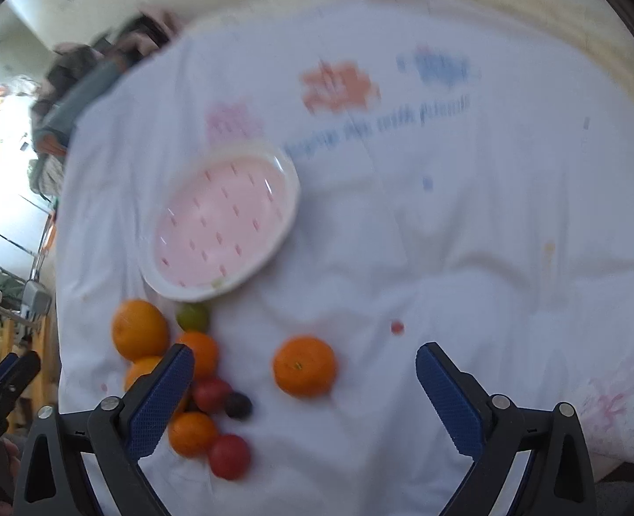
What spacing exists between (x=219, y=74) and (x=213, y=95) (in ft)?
0.270

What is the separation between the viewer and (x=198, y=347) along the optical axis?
0.651 feet

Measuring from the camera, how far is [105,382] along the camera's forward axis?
0.699 ft

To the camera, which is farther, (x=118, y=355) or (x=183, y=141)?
(x=183, y=141)

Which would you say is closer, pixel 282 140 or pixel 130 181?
pixel 282 140

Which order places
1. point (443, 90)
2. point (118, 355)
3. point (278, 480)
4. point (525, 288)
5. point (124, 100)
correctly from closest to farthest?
point (278, 480), point (525, 288), point (118, 355), point (443, 90), point (124, 100)

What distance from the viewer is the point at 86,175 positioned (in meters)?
0.367

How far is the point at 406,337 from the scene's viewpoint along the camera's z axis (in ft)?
0.604

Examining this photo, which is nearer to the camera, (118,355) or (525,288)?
(525,288)

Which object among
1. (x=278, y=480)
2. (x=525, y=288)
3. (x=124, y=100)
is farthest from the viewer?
(x=124, y=100)

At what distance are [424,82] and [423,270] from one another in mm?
274

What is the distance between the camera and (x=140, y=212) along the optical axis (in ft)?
1.055

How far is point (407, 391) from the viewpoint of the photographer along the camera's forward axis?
0.526 feet

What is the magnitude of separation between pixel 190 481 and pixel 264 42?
748 millimetres

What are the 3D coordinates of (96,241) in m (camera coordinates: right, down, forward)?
(-0.333, -0.030, 0.310)

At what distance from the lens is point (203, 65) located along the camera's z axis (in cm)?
46.1

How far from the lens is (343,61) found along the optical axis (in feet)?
1.163

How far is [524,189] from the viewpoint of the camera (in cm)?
20.1

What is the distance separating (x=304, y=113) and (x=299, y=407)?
33.0cm

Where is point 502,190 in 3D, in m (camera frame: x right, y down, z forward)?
(0.176, -0.065, 0.208)

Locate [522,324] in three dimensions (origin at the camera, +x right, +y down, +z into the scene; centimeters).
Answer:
(16.3, 5.0, 16.3)

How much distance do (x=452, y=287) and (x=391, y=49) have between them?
0.407m

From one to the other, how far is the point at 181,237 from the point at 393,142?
0.263 meters
